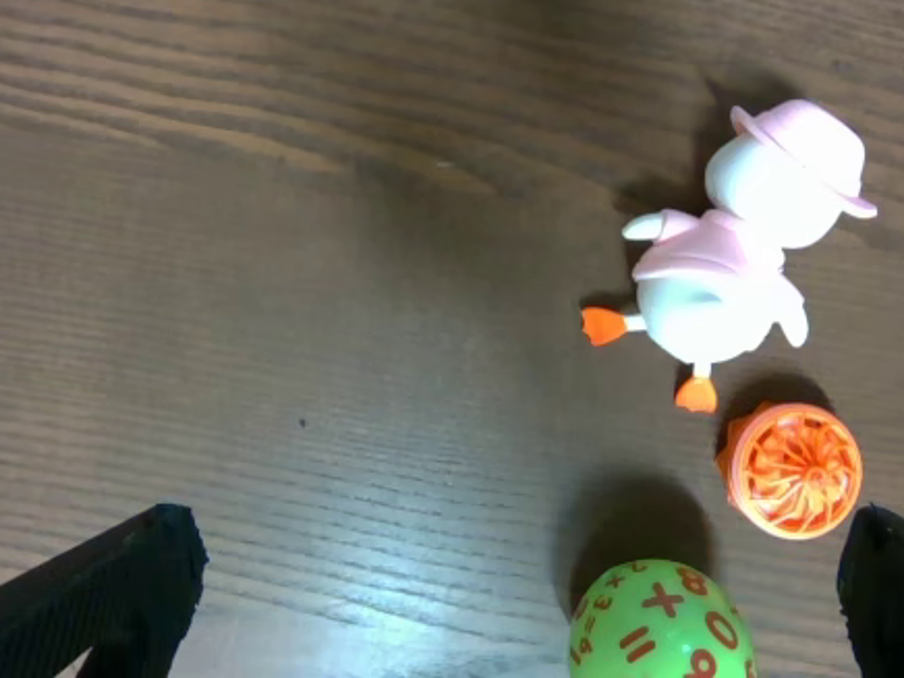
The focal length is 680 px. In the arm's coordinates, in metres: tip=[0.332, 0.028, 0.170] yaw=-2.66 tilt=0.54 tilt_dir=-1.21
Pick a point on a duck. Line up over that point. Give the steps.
Duck: pixel (735, 262)
Where the gripper would land: (472, 423)
Gap right in the image: about 0.091 m
Gap up in the image: about 0.061 m
Image right, in the arm's axes = (cos(yaw), sin(yaw)) = (cos(-2.66), sin(-2.66)) = (-0.886, -0.463)
Image up, in the arm's axes = (-sin(yaw), cos(yaw)) = (0.463, -0.886)
Move = gap right * image right + gap up * image up = 0.091 * (-0.886, -0.463) + 0.061 * (0.463, -0.886) = (-0.052, -0.096) m
Target = tip + move = (0.332, 0.028) + (-0.052, -0.096) = (0.280, -0.068) m
Length of the move = sqrt((-0.052)^2 + (-0.096)^2) = 0.109 m
Already lined up (within 0.02 m)? 0.109 >= 0.02, so no
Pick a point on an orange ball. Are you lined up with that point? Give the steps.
Orange ball: pixel (793, 469)
Where the gripper would land: (472, 423)
Gap right in the image: about 0.122 m
Gap up in the image: about -0.015 m
Image right, in the arm's axes = (cos(yaw), sin(yaw)) = (cos(-2.66), sin(-2.66)) = (-0.886, -0.463)
Image up, in the arm's axes = (-sin(yaw), cos(yaw)) = (0.463, -0.886)
Move = gap right * image right + gap up * image up = 0.122 * (-0.886, -0.463) + (-0.015) * (0.463, -0.886) = (-0.115, -0.043) m
Target = tip + move = (0.332, 0.028) + (-0.115, -0.043) = (0.217, -0.015) m
Length of the move = sqrt((-0.115)^2 + (-0.043)^2) = 0.123 m
Lined up (within 0.02 m)? 0.123 >= 0.02, so no
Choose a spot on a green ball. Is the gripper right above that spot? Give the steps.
Green ball: pixel (662, 627)
Where the gripper would land: (472, 423)
Gap right in the image: about 0.062 m
Gap up in the image: about -0.061 m
Image right, in the arm's axes = (cos(yaw), sin(yaw)) = (cos(-2.66), sin(-2.66)) = (-0.886, -0.463)
Image up, in the arm's axes = (-sin(yaw), cos(yaw)) = (0.463, -0.886)
Move = gap right * image right + gap up * image up = 0.062 * (-0.886, -0.463) + (-0.061) * (0.463, -0.886) = (-0.083, 0.025) m
Target = tip + move = (0.332, 0.028) + (-0.083, 0.025) = (0.249, 0.053) m
Length of the move = sqrt((-0.083)^2 + 0.025^2) = 0.087 m
Lined up (within 0.02 m)? 0.087 >= 0.02, so no
